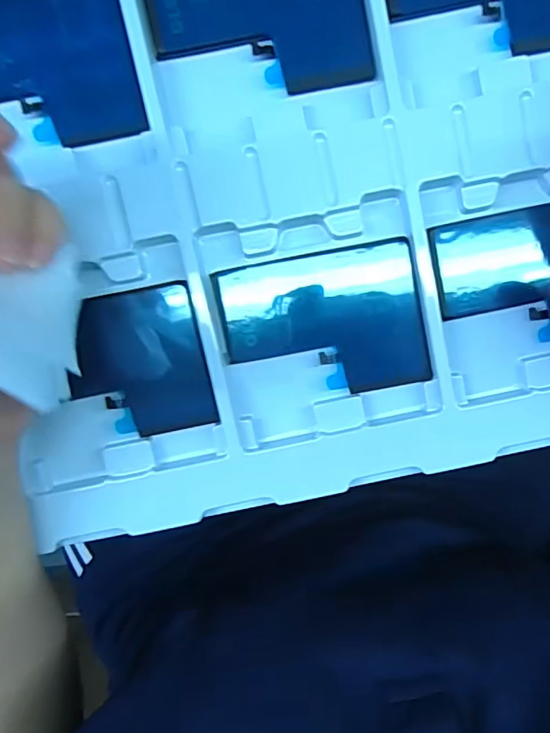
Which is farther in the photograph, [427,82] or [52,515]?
[52,515]

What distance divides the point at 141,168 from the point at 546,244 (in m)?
0.199

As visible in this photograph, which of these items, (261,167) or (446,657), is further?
(261,167)

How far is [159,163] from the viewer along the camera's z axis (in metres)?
0.239

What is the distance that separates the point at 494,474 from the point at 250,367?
0.262 meters

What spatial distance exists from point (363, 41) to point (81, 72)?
12.0 cm

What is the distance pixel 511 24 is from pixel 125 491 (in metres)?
0.272

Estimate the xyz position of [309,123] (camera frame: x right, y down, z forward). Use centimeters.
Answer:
(1.6, -10.4, 23.6)

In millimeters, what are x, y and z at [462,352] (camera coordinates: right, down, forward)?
(90, -6, 243)

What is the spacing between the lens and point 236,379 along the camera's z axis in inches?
9.95

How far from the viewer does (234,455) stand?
0.797 ft

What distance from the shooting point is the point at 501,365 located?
24.3 centimetres

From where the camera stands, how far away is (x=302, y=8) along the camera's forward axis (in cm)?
23.7

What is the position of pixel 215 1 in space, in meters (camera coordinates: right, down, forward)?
(-0.023, -0.152, 0.239)

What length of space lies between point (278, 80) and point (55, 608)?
0.269 m

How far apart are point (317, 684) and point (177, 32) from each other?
27.5 cm

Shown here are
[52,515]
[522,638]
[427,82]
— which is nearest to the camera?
[522,638]

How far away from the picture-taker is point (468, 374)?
0.245 meters

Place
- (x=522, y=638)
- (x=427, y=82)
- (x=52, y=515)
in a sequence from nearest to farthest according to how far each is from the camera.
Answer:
(x=522, y=638), (x=427, y=82), (x=52, y=515)

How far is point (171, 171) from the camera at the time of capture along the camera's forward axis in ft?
0.780

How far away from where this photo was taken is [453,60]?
0.233m

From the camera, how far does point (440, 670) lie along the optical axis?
0.198 m

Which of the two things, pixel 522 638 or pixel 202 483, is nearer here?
pixel 522 638
